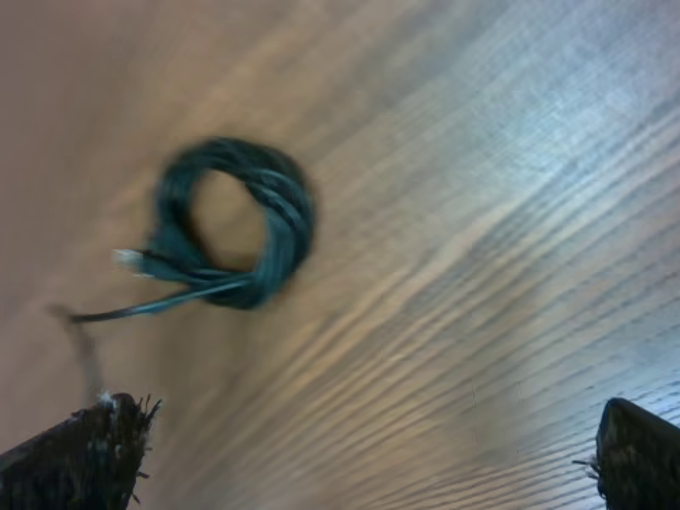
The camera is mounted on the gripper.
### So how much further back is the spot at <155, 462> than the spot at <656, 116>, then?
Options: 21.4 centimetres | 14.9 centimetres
21.4 centimetres

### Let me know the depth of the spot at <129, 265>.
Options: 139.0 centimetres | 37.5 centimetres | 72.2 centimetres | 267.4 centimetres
37.5 centimetres

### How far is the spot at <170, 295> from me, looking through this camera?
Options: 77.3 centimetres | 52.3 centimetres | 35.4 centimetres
35.4 centimetres

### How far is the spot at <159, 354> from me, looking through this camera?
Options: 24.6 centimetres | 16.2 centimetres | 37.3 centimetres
37.3 centimetres

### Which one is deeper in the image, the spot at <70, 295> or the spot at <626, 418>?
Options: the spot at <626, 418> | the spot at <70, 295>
the spot at <70, 295>

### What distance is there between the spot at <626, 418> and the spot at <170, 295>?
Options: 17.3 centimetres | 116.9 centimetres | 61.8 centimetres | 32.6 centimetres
32.6 centimetres

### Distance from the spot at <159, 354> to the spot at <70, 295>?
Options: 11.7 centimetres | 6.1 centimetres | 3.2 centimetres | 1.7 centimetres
11.7 centimetres

